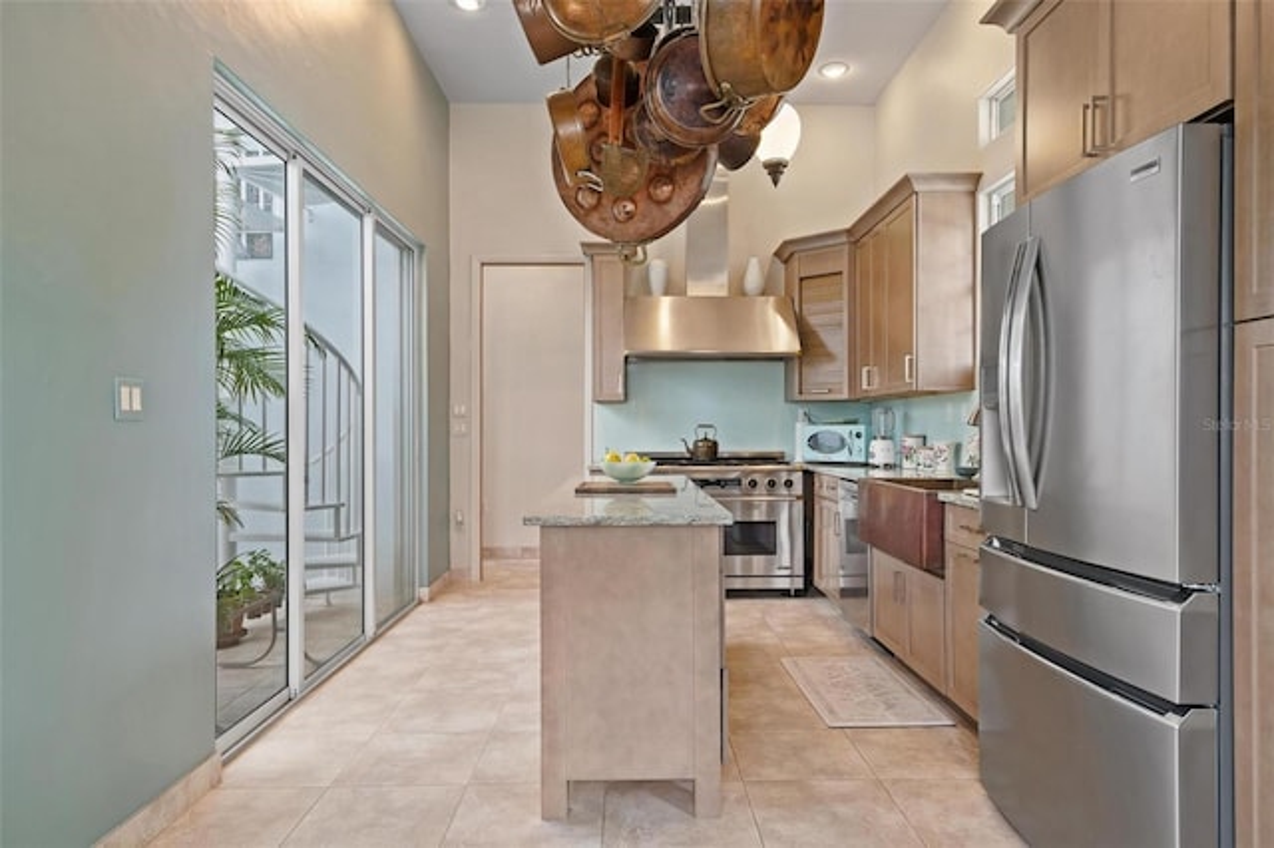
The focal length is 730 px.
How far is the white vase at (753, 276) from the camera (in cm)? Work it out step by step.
Opposite edges: (754, 256), (754, 296)
Actual span ≈ 28.3 cm
Span in the image = 296 − 256 = 40 px
Distance from the camera = focal length × actual span / span in the image = 730 × 28.3 / 40 = 516.5 cm
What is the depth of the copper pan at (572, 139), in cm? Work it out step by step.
Opposite edges: (562, 91), (580, 175)
Actual span ≈ 21.9 cm
Span in the image = √((580 − 562)² + (175 − 91)²) = 86 px
Distance from the camera = focal length × actual span / span in the image = 730 × 21.9 / 86 = 185.9 cm
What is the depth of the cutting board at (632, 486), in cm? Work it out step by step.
Opposite edges: (574, 488), (676, 488)
Actual span ≈ 39.2 cm
Span in the image = 676 − 574 = 102 px
Distance from the camera = focal length × actual span / span in the image = 730 × 39.2 / 102 = 280.5 cm
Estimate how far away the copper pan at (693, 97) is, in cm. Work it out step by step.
Opposite edges: (662, 41), (724, 139)
Actual span ≈ 26.6 cm
Span in the image = √((724 − 662)² + (139 − 41)²) = 116 px
Distance from the camera = focal length × actual span / span in the image = 730 × 26.6 / 116 = 167.4 cm
